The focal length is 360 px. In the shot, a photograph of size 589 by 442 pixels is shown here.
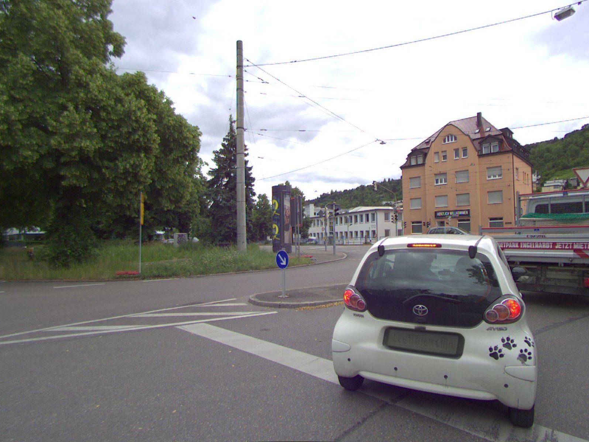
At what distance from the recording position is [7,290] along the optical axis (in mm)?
10692

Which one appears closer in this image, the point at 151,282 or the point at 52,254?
the point at 151,282

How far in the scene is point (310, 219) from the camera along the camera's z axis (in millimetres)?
79590

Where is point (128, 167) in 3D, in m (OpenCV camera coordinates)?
(-6.97, -2.18, 15.31)

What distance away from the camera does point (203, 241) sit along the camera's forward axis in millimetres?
32035

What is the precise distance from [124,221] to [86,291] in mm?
28396

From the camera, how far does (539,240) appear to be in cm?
682

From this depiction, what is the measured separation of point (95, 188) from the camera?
17.1 meters

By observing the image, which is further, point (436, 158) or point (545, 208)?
point (436, 158)

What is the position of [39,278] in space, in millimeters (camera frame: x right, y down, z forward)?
(-10234, 2218, 14653)

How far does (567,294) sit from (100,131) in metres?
17.6

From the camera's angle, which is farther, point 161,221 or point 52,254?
point 161,221

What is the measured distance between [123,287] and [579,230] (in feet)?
38.4

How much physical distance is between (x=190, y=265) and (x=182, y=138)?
648 centimetres

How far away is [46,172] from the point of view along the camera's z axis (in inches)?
609

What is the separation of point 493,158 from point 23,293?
52681mm

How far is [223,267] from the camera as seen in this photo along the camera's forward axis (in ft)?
53.5

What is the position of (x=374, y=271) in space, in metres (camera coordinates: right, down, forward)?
(0.80, 0.49, 3.64)

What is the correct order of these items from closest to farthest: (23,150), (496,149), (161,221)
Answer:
(23,150) → (161,221) → (496,149)

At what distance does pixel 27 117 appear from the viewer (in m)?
14.6

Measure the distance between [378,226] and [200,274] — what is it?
59.8 m

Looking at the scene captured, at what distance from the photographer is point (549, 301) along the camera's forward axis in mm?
7144

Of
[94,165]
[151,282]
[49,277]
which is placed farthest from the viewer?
[94,165]
